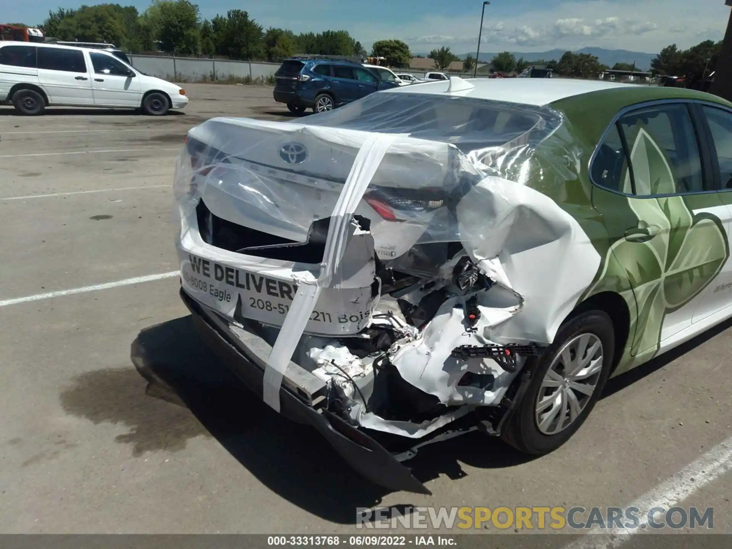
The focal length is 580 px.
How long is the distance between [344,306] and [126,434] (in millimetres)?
1512

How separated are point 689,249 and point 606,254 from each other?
88cm

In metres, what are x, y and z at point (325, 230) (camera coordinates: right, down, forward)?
(-0.18, -0.19, 2.59)

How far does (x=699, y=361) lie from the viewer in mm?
4047

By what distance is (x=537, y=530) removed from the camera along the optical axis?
8.41 ft

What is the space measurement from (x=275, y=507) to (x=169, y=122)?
1509cm

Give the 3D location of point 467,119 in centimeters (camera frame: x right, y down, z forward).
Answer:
(55, -84, 317)

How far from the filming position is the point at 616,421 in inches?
131

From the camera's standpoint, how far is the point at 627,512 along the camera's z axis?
2672mm

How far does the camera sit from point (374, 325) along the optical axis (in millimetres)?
2584

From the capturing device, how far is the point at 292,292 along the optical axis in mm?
2451

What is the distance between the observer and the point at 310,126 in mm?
2818

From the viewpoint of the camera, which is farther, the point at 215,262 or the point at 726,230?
the point at 726,230

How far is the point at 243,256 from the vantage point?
273 cm

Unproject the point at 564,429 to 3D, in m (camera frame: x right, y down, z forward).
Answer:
(1.02, 0.80, 2.98)

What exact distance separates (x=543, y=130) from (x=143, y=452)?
99.7 inches

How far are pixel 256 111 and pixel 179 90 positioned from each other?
3.75 metres

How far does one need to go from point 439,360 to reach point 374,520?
823 millimetres

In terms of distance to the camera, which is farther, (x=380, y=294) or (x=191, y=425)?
(x=191, y=425)

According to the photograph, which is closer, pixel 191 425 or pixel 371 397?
pixel 371 397

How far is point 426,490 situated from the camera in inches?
90.7
